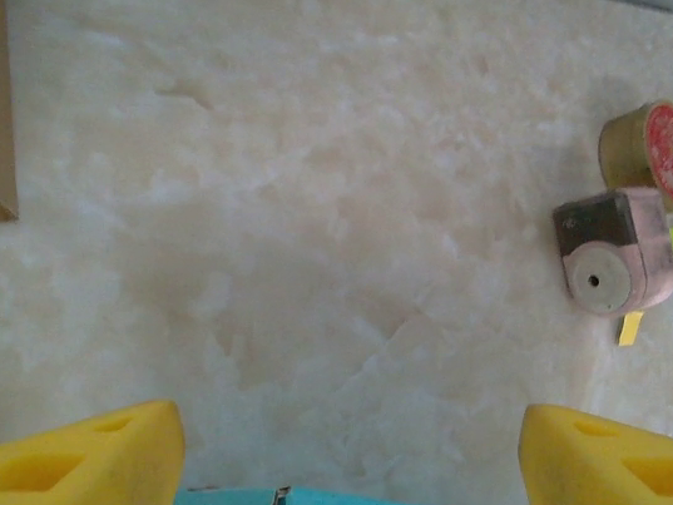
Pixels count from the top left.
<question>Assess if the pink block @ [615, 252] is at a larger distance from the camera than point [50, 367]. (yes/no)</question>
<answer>yes</answer>
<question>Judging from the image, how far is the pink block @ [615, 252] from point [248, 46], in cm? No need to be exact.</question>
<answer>27 cm</answer>
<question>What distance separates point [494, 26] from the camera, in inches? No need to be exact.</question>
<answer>15 in</answer>
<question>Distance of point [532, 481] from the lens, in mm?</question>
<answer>89 mm</answer>
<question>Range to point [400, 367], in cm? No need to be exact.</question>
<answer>29 cm</answer>
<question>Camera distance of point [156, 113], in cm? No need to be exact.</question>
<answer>25 cm</answer>
